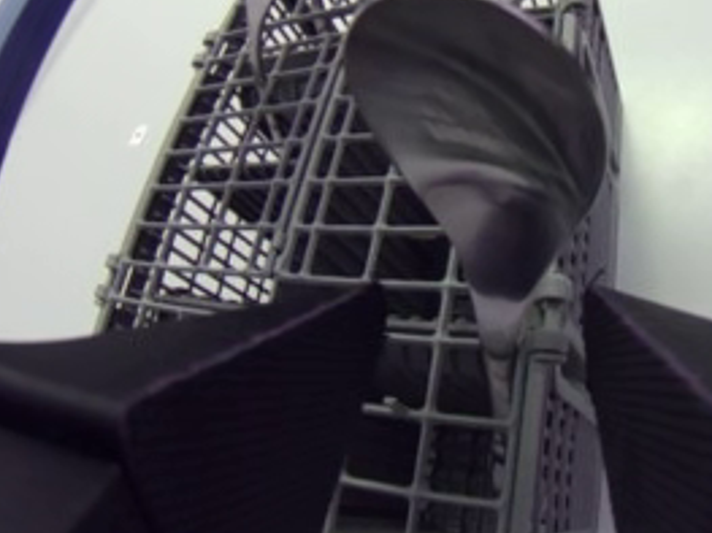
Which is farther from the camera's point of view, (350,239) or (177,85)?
(177,85)

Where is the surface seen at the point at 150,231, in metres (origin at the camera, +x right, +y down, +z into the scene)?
(-0.071, -0.009, 0.204)

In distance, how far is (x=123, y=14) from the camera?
596 mm

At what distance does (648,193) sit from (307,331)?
0.214 metres

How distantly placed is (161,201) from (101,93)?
39.1cm

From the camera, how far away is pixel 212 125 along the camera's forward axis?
0.205m

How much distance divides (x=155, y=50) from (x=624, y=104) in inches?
16.39

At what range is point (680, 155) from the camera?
245 mm

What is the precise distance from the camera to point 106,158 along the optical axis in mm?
473

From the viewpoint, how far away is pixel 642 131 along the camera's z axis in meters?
0.259

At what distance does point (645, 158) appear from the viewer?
0.831ft

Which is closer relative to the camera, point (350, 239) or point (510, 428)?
point (510, 428)

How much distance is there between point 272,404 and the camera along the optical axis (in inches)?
2.97

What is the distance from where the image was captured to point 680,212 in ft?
0.773

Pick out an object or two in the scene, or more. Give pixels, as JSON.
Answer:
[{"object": "basket", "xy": [231, 225]}, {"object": "spoon", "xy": [483, 133]}]

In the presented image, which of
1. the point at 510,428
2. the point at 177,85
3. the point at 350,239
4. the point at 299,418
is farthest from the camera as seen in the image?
the point at 177,85

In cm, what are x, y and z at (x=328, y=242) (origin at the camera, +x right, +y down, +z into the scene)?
(-0.7, -0.6, 16.6)
